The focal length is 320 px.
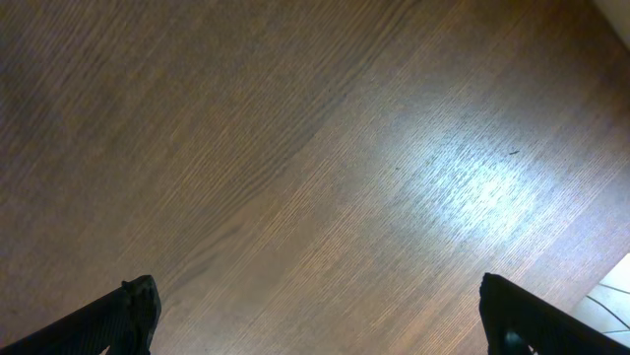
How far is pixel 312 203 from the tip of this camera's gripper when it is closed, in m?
0.210

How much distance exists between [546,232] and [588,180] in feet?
0.224

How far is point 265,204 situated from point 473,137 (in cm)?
21.2

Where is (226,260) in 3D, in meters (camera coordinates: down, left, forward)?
(0.081, 0.082, 0.308)

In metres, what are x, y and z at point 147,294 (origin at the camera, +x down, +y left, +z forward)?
(0.034, 0.047, 0.091)

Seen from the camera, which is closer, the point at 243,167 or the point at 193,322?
the point at 243,167

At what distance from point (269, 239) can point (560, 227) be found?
0.316 metres

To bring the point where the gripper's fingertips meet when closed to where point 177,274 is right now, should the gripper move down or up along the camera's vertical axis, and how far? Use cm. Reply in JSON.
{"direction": "down", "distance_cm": 5.9}

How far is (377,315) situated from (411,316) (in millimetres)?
40

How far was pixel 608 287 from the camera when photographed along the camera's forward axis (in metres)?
0.374

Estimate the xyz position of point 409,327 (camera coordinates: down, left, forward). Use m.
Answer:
(0.168, -0.108, 0.352)

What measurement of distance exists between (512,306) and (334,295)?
0.271 metres

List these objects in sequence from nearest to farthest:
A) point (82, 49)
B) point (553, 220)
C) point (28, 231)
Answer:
1. point (82, 49)
2. point (28, 231)
3. point (553, 220)

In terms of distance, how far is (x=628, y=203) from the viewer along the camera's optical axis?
0.350 metres

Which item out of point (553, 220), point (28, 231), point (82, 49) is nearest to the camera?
point (82, 49)

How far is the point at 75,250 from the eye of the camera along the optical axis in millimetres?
287

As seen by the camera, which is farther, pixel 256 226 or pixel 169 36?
pixel 256 226

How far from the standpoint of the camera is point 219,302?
1.038ft

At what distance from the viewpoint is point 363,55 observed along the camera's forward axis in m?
0.279

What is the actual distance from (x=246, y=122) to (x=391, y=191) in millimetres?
152

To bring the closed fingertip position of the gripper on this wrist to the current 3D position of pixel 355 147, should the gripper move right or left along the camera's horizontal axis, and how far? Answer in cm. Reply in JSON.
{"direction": "right", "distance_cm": 4.1}

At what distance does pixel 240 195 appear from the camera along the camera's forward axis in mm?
295

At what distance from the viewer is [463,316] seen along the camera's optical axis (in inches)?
14.07

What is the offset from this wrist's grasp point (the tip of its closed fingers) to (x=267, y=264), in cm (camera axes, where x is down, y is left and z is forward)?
(5.2, 4.4, 21.9)

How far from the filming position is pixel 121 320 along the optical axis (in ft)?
0.261

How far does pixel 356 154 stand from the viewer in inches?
11.77
